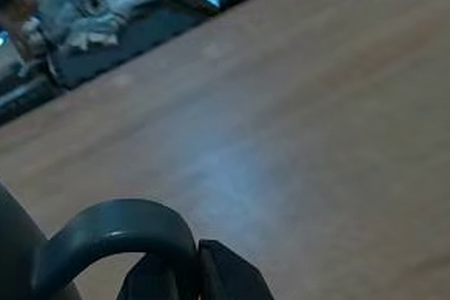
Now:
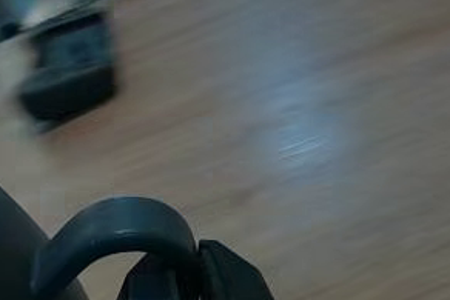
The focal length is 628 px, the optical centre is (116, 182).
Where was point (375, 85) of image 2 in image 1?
out of view
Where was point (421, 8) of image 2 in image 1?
[330, 231]
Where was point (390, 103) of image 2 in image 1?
out of view
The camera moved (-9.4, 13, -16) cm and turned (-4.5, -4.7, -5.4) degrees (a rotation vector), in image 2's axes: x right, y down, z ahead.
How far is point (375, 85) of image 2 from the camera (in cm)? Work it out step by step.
Same point in image 1: out of view, so can't triangulate
Depth by eye: about 36.0 cm
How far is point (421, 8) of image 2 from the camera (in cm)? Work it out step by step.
Same point in image 1: (330, 231)
Lens distortion: small
Corrected for the turn = (330, 231) rotated by (4.5, 4.7, 5.4) degrees = (385, 205)
Shift in y = 205 - 8 = 197 px
Pixels from centre = 205 - 182 = 23 px
Depth = (focal length * move down - pixels from centre * move ahead) / shift = (628 * 13 - 23 * (-16)) / 197 = (8164 - (-368)) / 197 = 8532 / 197 = 43.3 cm
